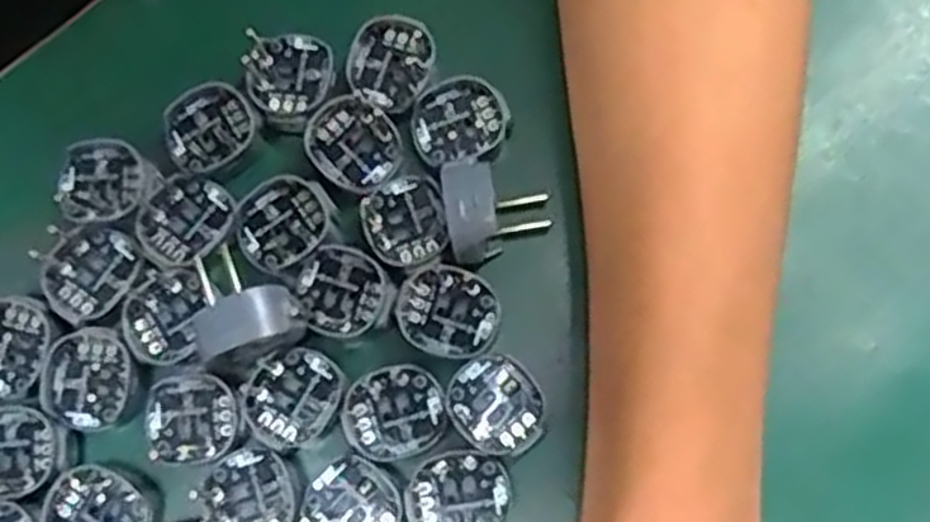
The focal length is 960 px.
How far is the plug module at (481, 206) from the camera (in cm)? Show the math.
Opposite edges: (445, 219), (551, 219)
Real span: about 2.9 cm
Apparent span = 551 - 445 = 106 px
Distance from the camera = focal length * real span / apparent span = 960 * 2.9 / 106 = 26.3 cm
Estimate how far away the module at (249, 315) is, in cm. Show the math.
Opposite edges: (225, 243), (225, 371)
Real span: about 3.5 cm
Apparent span = 371 - 243 = 128 px
Distance from the camera = focal length * real span / apparent span = 960 * 3.5 / 128 = 26.2 cm
